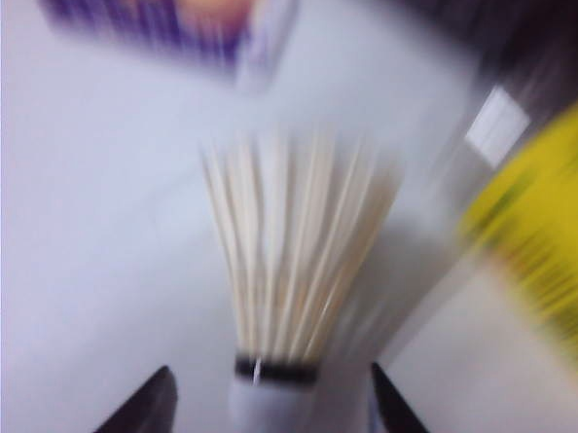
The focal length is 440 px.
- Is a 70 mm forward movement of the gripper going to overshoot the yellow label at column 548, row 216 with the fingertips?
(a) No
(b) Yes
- (b)
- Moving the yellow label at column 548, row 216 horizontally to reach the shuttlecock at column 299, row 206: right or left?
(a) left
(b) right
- (a)
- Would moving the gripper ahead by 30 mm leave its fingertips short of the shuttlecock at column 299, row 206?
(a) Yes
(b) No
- (a)
